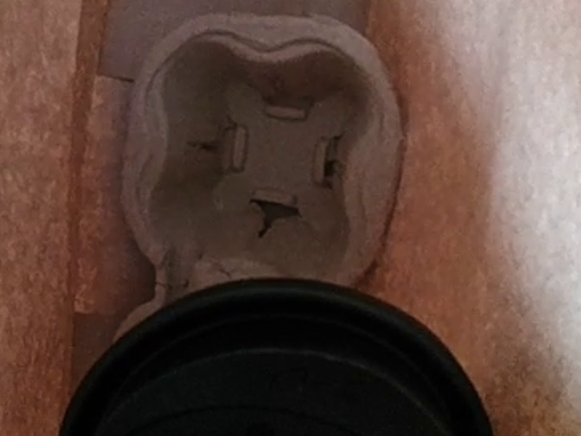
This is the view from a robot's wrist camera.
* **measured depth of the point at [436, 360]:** 9.5 centimeters.
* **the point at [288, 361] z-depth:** 8.2 centimeters.
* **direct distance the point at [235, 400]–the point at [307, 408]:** 1.1 centimeters.
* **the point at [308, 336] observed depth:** 8.9 centimeters.
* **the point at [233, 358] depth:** 8.2 centimeters.
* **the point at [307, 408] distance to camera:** 8.1 centimeters.
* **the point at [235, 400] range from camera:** 8.1 centimeters.
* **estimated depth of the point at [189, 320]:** 9.3 centimeters.
